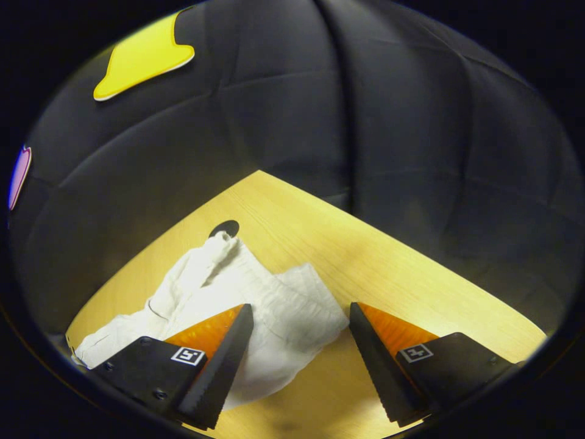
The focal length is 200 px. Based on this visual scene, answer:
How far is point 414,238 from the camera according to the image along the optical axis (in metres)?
0.475

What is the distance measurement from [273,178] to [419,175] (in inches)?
14.34

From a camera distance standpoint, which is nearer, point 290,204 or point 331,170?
point 290,204

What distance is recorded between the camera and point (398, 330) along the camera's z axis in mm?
84

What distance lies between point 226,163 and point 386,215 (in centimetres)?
40.3

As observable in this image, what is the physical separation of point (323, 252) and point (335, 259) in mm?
16

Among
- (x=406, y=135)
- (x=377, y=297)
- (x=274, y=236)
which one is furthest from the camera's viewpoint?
(x=406, y=135)

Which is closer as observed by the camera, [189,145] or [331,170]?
[189,145]

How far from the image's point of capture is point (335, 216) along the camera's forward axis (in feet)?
0.724

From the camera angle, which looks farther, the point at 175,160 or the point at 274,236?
the point at 175,160

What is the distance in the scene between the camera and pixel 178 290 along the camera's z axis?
161 millimetres

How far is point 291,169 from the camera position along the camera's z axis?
1.468ft

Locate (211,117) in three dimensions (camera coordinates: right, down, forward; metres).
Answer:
(-0.146, -0.207, 0.284)

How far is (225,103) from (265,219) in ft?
0.843

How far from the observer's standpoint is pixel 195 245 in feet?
0.876

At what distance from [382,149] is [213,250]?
1.356 ft

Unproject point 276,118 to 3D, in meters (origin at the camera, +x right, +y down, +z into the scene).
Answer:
(-0.034, -0.242, 0.362)

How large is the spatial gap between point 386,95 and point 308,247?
0.408 meters

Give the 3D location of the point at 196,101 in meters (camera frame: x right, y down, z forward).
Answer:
(-0.164, -0.230, 0.245)

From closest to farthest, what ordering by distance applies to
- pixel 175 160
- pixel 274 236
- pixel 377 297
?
pixel 377 297 < pixel 274 236 < pixel 175 160

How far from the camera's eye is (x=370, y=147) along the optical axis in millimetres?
388

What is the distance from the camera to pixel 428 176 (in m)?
0.408

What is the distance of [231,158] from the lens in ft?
1.188
